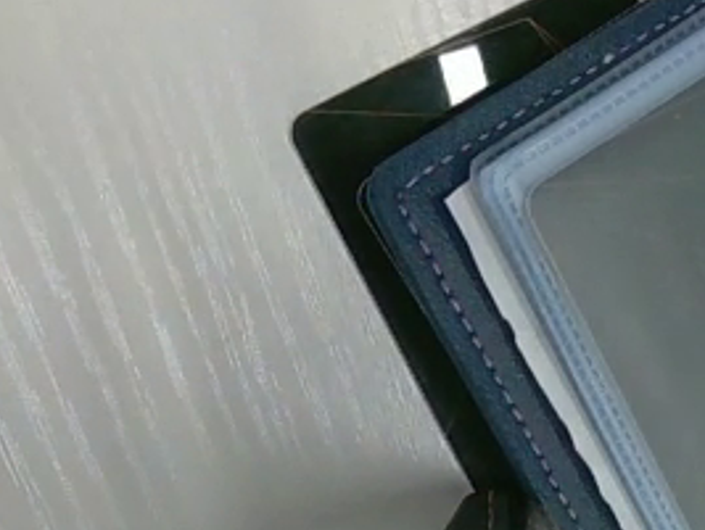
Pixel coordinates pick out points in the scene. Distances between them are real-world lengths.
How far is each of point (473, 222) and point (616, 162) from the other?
0.021 meters

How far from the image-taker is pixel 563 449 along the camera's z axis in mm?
135

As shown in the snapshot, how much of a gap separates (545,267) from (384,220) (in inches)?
0.84

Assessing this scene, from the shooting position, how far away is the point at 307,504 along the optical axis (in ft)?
0.461

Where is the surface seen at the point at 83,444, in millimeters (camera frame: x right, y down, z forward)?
(-33, 23, 133)

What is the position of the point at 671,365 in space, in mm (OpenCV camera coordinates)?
(44, 13, 137)

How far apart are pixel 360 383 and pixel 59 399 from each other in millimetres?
38

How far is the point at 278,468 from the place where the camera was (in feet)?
0.456

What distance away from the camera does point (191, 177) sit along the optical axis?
134 millimetres

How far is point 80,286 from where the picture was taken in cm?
13.2

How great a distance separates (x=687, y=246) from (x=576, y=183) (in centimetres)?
1.9

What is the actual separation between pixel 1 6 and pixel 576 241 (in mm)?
73

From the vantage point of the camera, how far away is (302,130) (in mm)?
137

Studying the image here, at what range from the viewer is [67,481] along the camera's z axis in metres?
0.133

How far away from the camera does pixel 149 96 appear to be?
13.3cm

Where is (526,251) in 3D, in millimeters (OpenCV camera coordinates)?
(22, -2, 130)

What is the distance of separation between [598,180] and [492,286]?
0.019 meters

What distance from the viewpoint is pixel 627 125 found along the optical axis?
13.4cm
